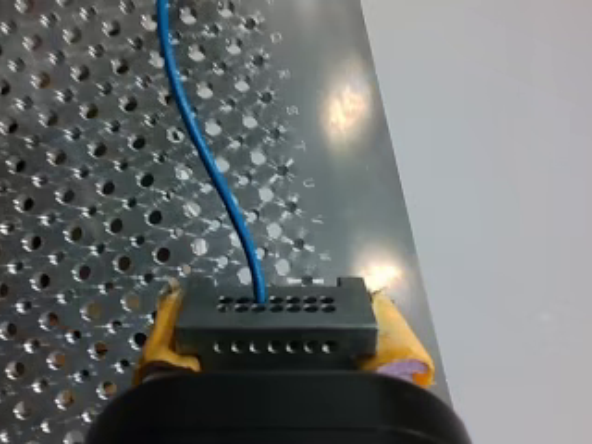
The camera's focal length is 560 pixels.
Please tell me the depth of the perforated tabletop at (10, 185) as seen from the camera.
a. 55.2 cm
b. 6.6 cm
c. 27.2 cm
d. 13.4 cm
c
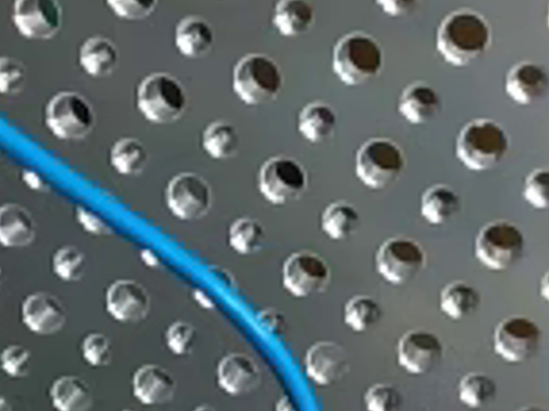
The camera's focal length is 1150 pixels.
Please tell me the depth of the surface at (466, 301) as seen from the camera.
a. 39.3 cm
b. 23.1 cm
b
